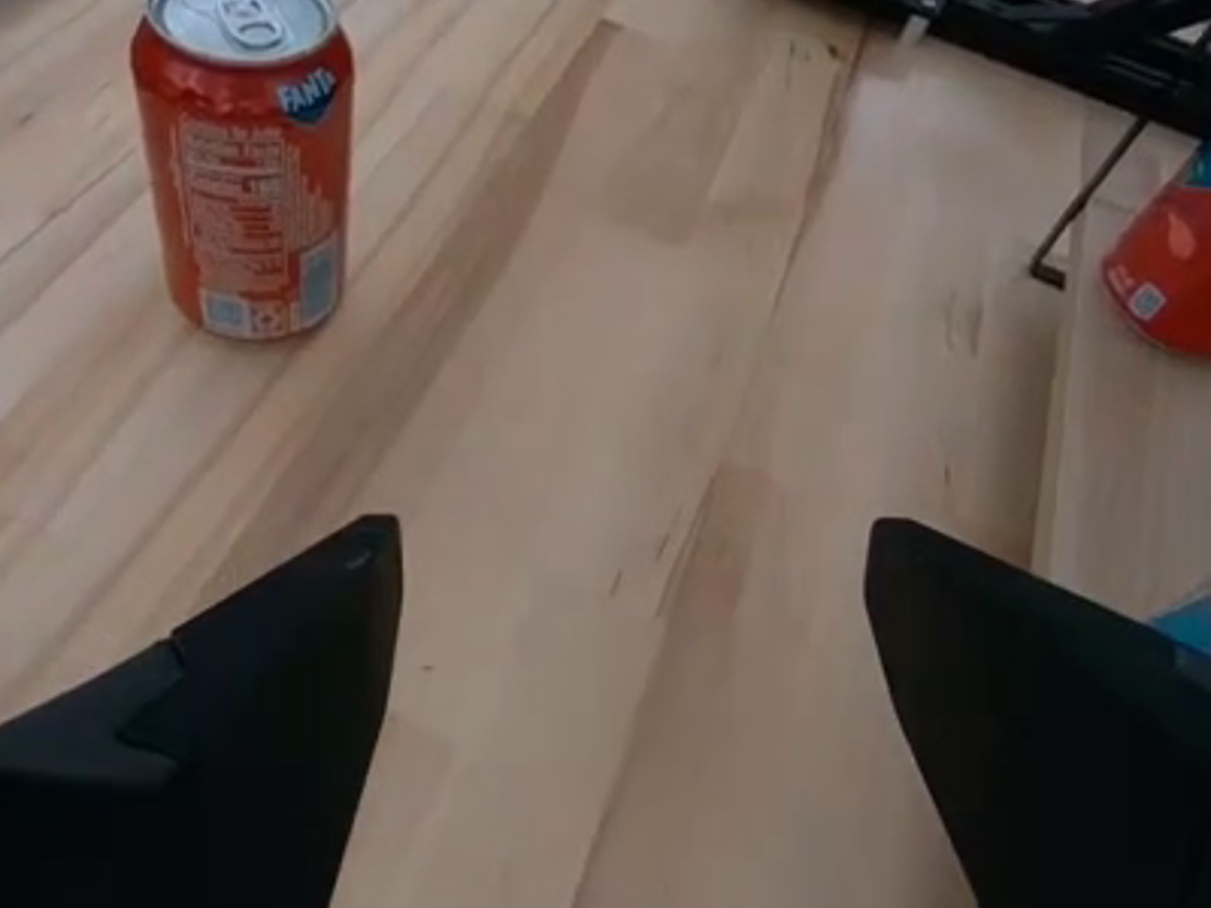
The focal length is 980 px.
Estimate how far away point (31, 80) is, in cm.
42.7
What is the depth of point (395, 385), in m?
0.366
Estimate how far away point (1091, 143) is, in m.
0.564
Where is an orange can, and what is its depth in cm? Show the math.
Pixel: (240, 52)
Edges: (146, 148), (349, 148)
Apparent span = 349 - 146 = 203 px
True span ~ 6.1 cm
Distance = focal length * true span / apparent span = 980 * 6.1 / 203 = 29.4 cm
